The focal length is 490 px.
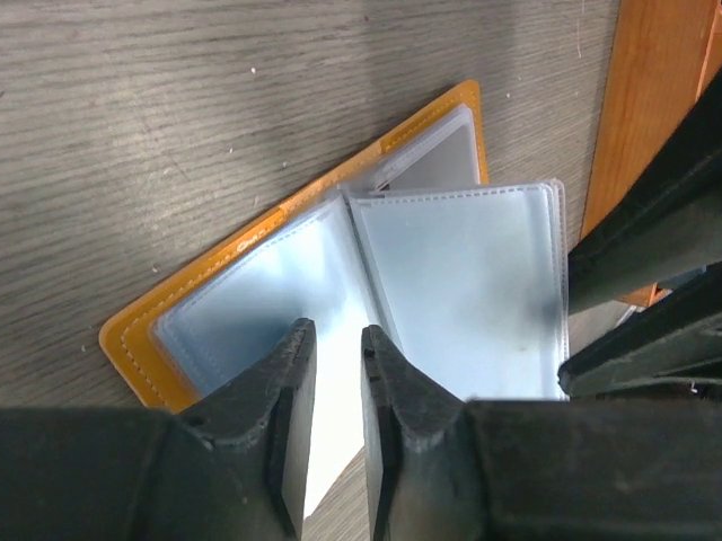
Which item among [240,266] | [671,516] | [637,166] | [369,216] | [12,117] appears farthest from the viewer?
[637,166]

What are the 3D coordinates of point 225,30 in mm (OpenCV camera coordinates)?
(-33, -57, 115)

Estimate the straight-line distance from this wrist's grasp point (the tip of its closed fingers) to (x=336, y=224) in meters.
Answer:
0.033

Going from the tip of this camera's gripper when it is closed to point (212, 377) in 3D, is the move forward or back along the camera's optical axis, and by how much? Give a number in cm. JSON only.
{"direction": "back", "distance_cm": 2.0}

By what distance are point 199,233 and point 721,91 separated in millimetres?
131

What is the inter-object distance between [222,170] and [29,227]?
1.79 inches

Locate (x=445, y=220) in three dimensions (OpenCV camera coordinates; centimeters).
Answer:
(2.4, -1.4, 13.9)

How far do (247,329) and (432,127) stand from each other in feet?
0.325

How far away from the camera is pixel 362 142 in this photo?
158 mm

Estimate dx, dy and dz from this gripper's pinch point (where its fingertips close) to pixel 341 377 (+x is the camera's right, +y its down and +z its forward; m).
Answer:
(0.001, 0.019, 0.022)

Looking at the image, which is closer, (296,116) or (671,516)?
(671,516)

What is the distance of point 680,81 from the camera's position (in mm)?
277

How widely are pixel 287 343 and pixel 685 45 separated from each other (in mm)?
286

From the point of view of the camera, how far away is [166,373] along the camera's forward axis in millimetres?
120

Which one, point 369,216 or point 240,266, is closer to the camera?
point 240,266

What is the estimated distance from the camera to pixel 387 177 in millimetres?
165

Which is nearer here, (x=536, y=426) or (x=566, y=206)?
(x=536, y=426)

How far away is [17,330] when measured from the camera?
9.6cm

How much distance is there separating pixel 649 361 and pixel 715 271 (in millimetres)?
28

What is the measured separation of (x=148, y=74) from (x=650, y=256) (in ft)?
0.455

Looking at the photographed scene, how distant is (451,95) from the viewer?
0.602 feet

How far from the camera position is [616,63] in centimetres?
29.7

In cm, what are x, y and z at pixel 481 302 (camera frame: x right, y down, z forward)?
(3.6, 1.0, 14.8)

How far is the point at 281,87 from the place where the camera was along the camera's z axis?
13.0cm

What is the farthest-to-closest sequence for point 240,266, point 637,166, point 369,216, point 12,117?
point 637,166 > point 369,216 > point 240,266 > point 12,117

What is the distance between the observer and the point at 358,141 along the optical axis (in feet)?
0.514

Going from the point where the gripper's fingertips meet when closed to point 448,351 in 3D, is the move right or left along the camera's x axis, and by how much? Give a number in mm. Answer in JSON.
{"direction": "right", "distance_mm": 37}
